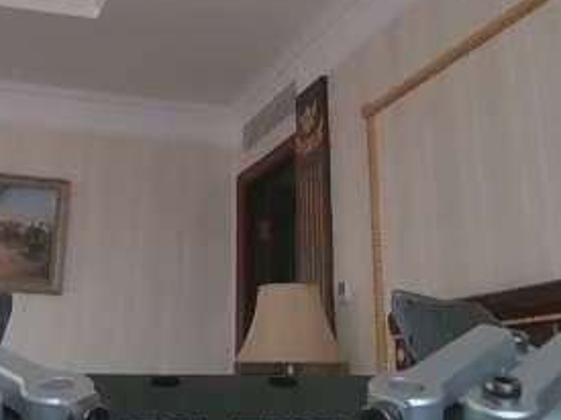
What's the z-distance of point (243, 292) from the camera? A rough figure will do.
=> roughly 426 cm
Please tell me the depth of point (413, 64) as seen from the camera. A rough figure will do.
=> roughly 285 cm
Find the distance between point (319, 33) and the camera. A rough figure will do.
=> roughly 352 cm
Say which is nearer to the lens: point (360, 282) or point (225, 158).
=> point (360, 282)
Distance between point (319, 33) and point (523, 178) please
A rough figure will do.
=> roughly 152 cm
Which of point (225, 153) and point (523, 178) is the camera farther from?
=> point (225, 153)
